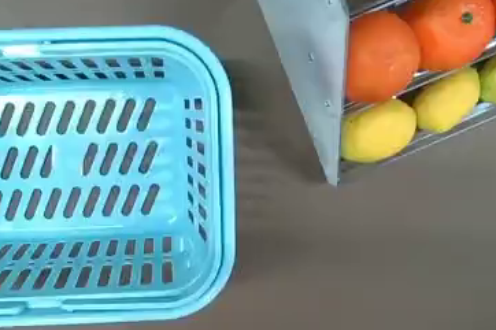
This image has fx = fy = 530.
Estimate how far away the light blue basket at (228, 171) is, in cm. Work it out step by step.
Actual size ≈ 23.1 cm
Edge pixels: (17, 31), (27, 325)
Size in pixels = √((27 − 17)² + (325 − 31)²) = 294 px
Depth = focal length × actual size / size in pixels = 530 × 23.1 / 294 = 41.6 cm
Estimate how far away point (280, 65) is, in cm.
58.2
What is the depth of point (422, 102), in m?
0.558
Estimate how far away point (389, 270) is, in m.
0.632
